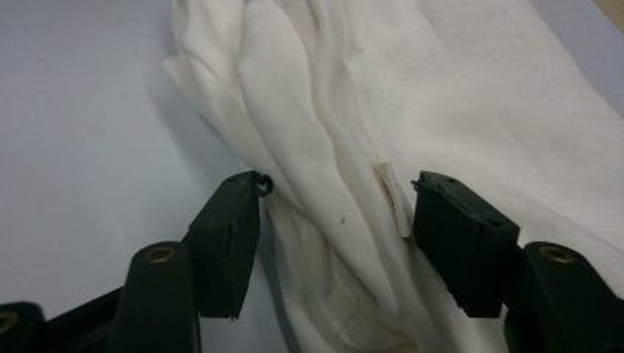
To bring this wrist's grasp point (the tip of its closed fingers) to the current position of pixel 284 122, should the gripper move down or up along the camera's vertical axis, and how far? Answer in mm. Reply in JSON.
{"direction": "up", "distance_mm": 20}

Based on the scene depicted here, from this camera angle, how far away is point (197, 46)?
92mm

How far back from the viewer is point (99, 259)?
99 millimetres

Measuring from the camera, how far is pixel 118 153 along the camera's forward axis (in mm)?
112

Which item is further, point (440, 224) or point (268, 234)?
point (268, 234)

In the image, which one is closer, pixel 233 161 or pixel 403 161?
pixel 403 161

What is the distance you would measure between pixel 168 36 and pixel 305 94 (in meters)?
0.087

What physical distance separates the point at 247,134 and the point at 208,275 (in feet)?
0.128

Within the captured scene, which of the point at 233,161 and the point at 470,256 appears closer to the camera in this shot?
the point at 470,256

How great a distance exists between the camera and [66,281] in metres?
0.095

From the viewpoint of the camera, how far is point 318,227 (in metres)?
0.080

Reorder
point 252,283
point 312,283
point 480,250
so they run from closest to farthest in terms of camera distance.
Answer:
point 480,250, point 312,283, point 252,283

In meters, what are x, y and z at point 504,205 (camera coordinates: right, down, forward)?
(0.058, 0.009, 0.096)

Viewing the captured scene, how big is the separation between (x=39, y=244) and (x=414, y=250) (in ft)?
0.362

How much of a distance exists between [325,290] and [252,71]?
0.061 m

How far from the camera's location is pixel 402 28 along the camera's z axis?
10.9 cm

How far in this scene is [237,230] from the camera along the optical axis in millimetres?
70

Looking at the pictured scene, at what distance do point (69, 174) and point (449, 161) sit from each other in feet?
0.407

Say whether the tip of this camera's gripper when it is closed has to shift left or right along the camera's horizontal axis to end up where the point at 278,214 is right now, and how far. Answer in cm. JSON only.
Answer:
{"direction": "left", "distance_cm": 1.8}

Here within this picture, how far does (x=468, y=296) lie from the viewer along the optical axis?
0.066m

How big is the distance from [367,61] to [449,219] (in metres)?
0.058

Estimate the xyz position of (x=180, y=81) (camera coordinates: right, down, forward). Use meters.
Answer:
(-0.040, -0.029, 0.098)

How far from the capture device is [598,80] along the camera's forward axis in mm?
195

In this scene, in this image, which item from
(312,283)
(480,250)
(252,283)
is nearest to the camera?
(480,250)

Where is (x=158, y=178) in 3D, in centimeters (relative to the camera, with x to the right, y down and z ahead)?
(-5.4, 0.1, 11.2)

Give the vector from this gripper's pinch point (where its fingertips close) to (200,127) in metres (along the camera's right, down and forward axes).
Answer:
(-0.051, -0.025, 0.011)

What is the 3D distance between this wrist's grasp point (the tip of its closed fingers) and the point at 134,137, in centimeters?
7.6
